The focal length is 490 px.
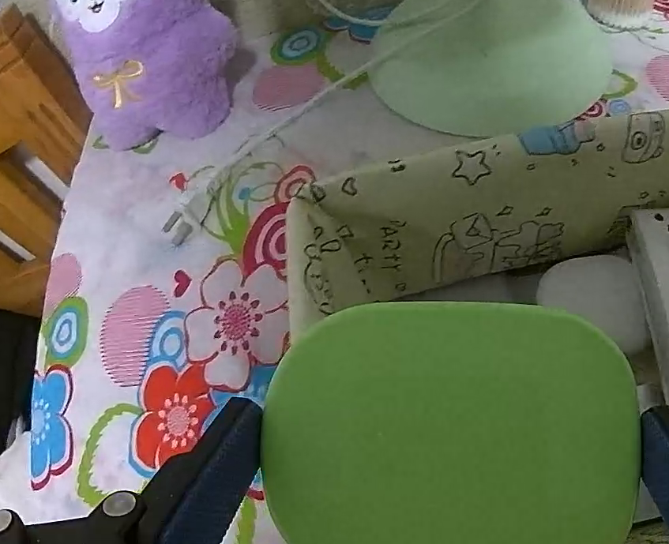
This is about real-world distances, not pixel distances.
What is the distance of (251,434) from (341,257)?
85mm

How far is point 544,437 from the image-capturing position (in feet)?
0.315

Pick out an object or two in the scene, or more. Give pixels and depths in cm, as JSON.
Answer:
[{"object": "cartoon-print fabric bin", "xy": [521, 160], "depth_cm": 15.3}, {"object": "purple plush", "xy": [134, 4], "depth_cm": 26.2}, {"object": "flat green rounded-square lid", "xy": [450, 444], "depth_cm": 10.0}]

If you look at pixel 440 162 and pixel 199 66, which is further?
pixel 199 66

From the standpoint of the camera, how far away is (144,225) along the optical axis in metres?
0.324

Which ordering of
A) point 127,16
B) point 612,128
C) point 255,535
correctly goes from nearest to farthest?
1. point 612,128
2. point 255,535
3. point 127,16

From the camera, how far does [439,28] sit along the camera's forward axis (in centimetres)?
29.2

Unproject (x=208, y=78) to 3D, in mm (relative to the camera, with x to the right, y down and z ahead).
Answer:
(-95, -135, 320)

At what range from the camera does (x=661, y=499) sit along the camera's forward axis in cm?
7.9

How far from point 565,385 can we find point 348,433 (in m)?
0.051

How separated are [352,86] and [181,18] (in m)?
0.133

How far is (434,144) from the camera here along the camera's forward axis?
0.287 metres

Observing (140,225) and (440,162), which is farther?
(140,225)

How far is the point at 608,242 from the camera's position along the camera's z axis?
0.196 m

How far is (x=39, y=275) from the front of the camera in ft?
2.085

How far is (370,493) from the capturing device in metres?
0.101

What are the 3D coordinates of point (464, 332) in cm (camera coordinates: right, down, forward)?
(3.0, 1.4, 10.8)

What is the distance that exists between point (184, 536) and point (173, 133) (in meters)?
0.326
